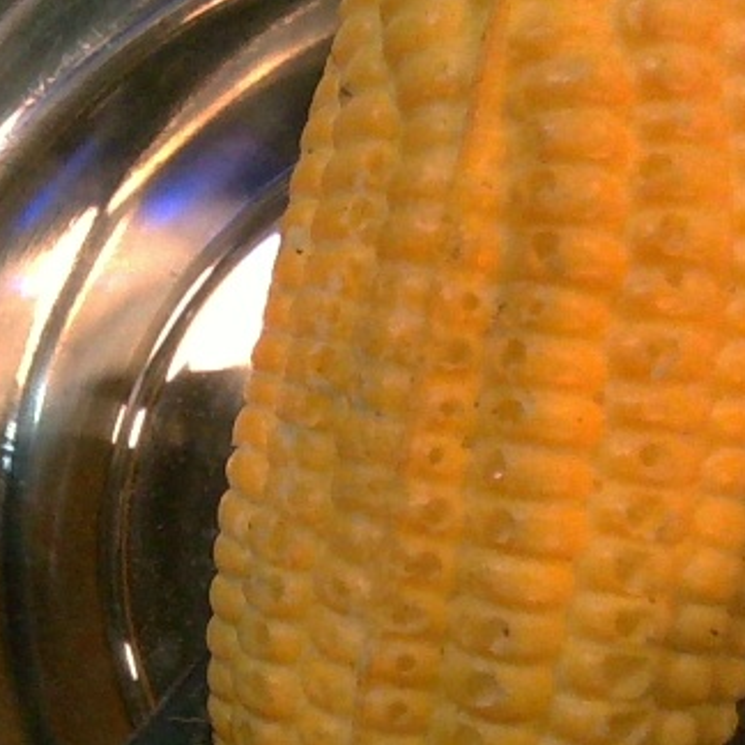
Q: Please find the distance between the corn @ 536,481 and the gripper's fingertips. A rough figure will do.
A: 4 cm
